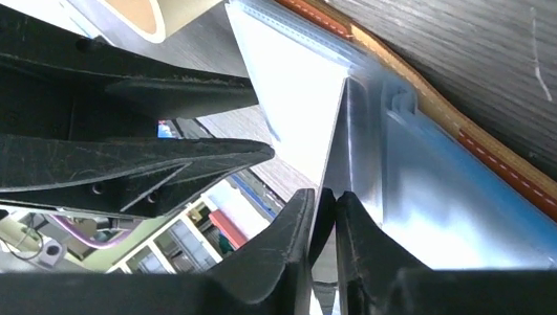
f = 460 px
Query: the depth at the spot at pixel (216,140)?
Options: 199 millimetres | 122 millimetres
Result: 199 millimetres
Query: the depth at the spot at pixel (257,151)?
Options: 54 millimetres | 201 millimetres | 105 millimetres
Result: 201 millimetres
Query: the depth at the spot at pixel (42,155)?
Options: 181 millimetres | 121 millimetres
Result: 181 millimetres
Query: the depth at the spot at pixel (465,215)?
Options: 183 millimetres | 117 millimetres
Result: 117 millimetres
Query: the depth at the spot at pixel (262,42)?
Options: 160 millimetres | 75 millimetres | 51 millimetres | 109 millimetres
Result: 160 millimetres
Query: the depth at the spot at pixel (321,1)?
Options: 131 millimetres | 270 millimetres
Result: 131 millimetres
